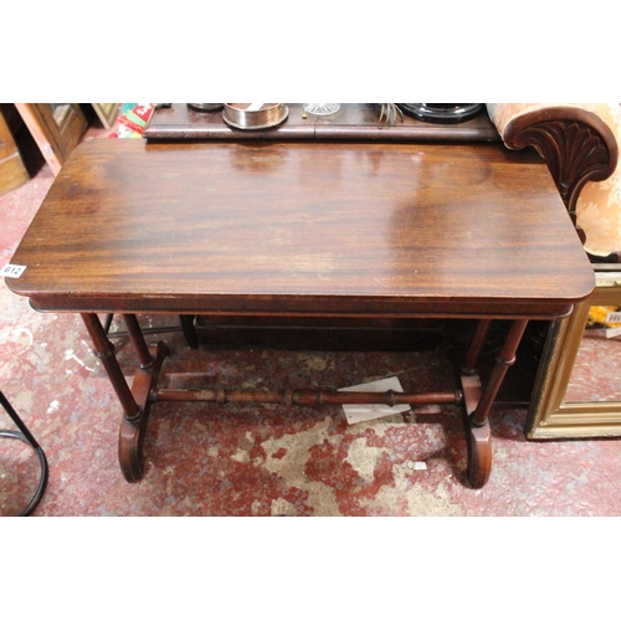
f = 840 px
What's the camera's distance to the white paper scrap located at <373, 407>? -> The white paper scrap located at <373, 407> sits about 193 cm away.
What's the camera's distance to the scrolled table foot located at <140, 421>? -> The scrolled table foot located at <140, 421> sits about 184 cm away.
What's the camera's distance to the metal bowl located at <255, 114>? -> The metal bowl located at <255, 114> sits about 162 cm away.
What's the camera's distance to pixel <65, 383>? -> Pixel <65, 383> sits about 200 cm away.
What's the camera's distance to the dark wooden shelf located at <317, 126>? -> The dark wooden shelf located at <317, 126> sits about 165 cm away.
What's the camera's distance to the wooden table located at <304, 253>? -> The wooden table located at <304, 253> sits about 144 cm away.
